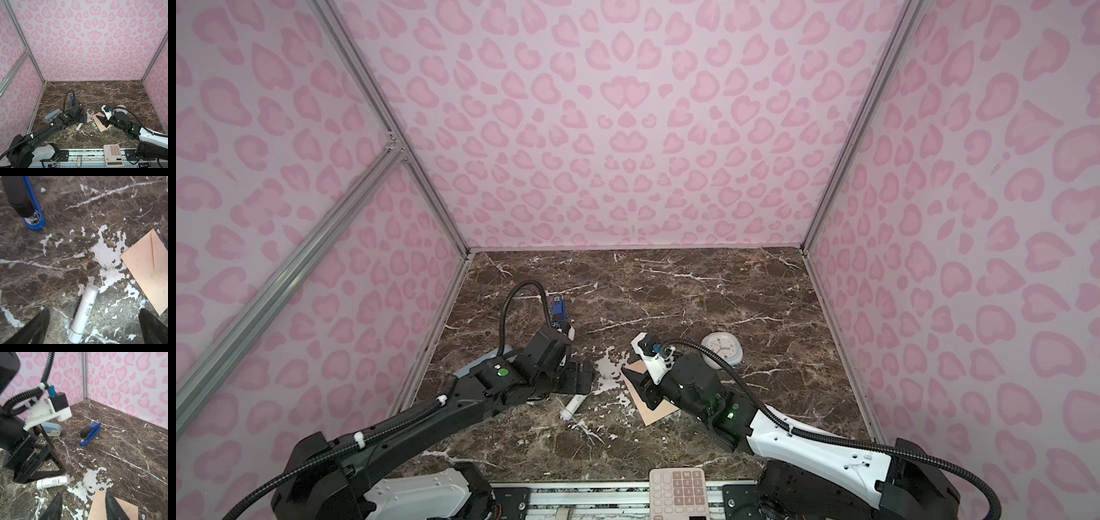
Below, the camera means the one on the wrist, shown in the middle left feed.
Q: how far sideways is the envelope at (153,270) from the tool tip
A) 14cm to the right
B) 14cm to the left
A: A
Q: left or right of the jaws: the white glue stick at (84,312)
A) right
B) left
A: B
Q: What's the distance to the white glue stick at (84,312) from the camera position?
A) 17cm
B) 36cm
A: A
